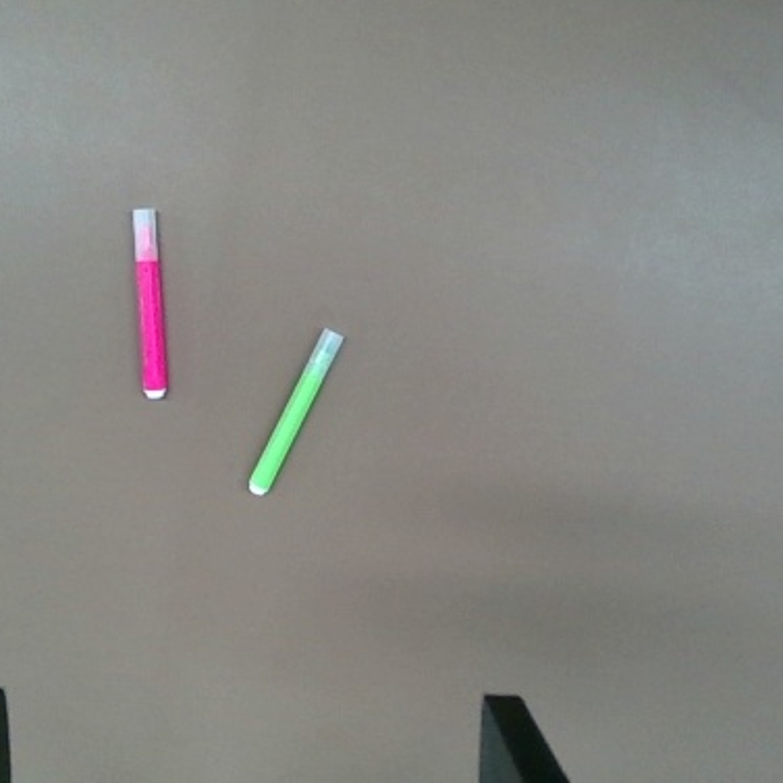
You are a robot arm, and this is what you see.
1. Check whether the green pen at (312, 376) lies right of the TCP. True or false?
true
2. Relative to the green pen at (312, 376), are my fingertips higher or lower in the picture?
lower
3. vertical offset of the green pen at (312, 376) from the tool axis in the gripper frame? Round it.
0.04 metres up
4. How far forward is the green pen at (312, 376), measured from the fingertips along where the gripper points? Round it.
around 0.43 metres
